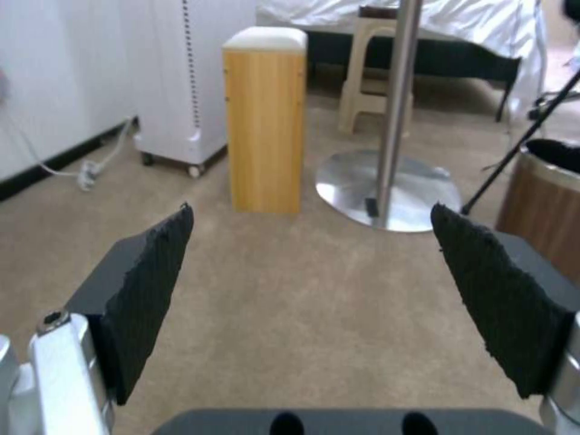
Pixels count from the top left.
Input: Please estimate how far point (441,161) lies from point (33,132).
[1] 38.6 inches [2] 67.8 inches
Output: 2
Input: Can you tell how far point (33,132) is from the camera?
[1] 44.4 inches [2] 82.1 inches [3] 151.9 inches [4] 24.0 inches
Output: 1
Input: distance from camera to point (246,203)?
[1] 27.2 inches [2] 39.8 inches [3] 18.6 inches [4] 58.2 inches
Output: 2
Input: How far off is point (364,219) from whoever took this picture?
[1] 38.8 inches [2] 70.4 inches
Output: 1
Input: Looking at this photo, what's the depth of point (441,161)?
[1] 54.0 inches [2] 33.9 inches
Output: 1
